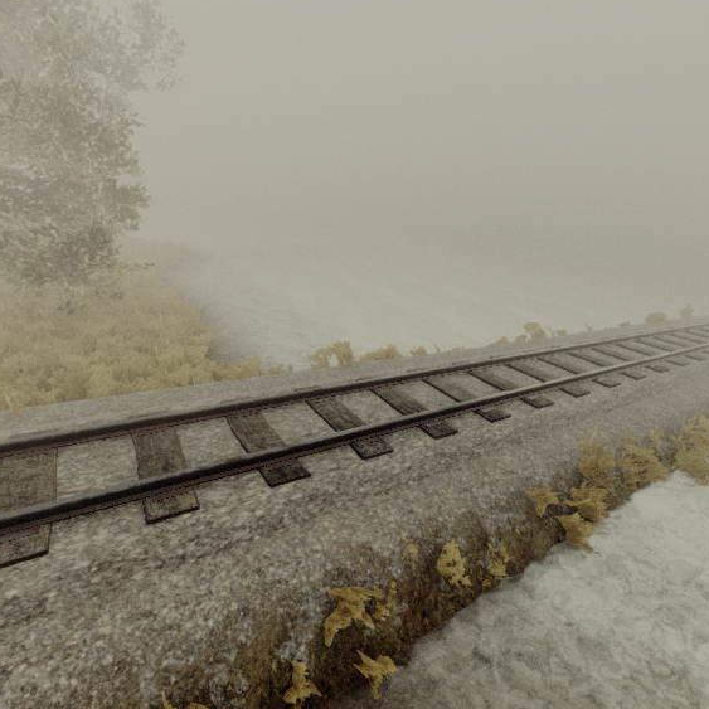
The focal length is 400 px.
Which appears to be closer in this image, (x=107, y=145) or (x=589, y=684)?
(x=589, y=684)

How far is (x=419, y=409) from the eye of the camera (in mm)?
7456

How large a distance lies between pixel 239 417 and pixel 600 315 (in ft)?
81.1

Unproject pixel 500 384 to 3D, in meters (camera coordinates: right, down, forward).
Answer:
(3.30, 0.68, 8.93)

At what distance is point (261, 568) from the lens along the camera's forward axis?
4235mm

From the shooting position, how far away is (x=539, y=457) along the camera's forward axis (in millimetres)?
6624

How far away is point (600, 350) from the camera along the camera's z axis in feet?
40.0

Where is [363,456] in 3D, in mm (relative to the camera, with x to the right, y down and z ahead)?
(139, 1499, 5915)

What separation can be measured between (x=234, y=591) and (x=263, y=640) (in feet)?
1.75

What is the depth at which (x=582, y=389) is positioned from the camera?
357 inches

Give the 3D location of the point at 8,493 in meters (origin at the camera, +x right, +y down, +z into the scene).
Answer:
(-3.90, 1.57, 4.72)

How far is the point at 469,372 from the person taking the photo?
9520mm

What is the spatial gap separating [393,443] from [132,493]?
11.8ft

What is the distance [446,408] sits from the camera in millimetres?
7199

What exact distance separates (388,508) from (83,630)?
10.7 feet

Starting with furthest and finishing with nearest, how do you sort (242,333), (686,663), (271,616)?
(242,333) > (686,663) > (271,616)

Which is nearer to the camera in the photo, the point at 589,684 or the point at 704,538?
the point at 589,684

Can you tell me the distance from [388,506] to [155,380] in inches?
220

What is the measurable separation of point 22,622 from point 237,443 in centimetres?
290

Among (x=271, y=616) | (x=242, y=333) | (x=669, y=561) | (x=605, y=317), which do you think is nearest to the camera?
(x=271, y=616)

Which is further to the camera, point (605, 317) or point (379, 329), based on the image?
point (605, 317)

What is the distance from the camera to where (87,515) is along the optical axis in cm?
456

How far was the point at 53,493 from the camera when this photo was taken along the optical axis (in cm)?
477
